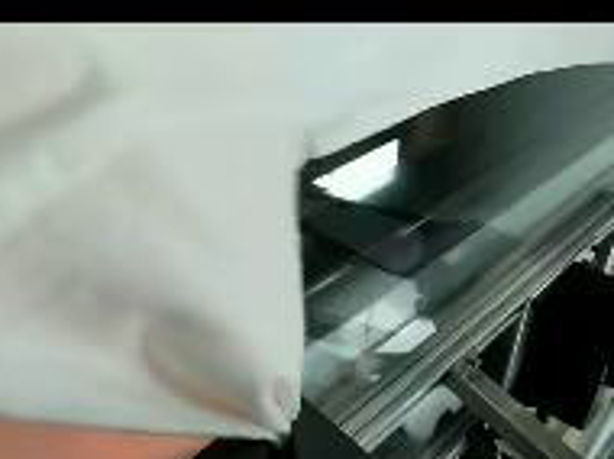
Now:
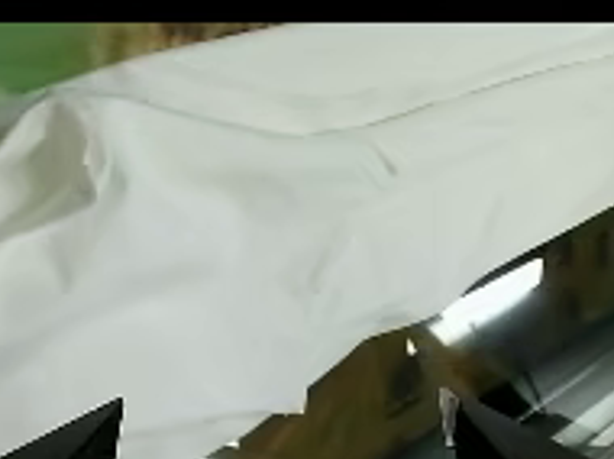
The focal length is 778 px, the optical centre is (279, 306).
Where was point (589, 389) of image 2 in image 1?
[534, 165]
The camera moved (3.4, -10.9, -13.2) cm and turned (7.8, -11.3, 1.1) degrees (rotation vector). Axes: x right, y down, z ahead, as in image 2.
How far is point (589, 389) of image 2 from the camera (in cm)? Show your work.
Same point in image 1: (534, 165)
Lens distortion: small
Corrected for the turn = (534, 165) rotated by (-7.8, 11.3, -1.1) degrees = (710, 258)
Shift in y = 258 - 389 = -131 px
Pixels from centre = 258 - 306 = -48 px
Depth = (focal length * move down - pixels from centre * move ahead) / shift = (778 * (-10.9) - (-48) * (-13.2)) / (-131) = (-8480.2 - 633.6) / (-131) = -9113.8 / (-131) = 69.6 cm
